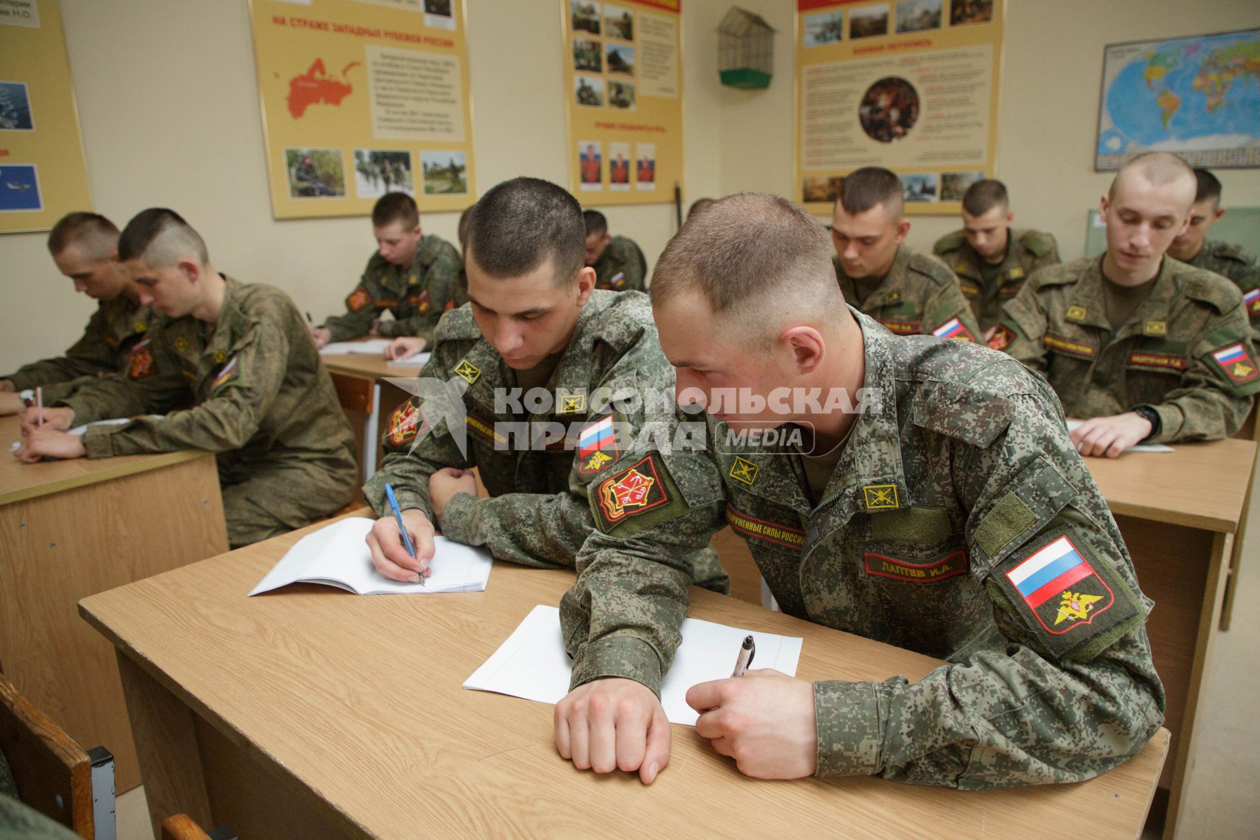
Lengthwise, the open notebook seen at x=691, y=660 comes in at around 30.5 centimetres.
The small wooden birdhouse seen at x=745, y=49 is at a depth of 419.5 centimetres.
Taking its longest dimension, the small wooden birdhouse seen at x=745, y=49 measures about 35.1 centimetres.
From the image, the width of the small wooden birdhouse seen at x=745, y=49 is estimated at 23.8 centimetres.
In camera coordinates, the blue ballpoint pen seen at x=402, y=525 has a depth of 111.0 centimetres.
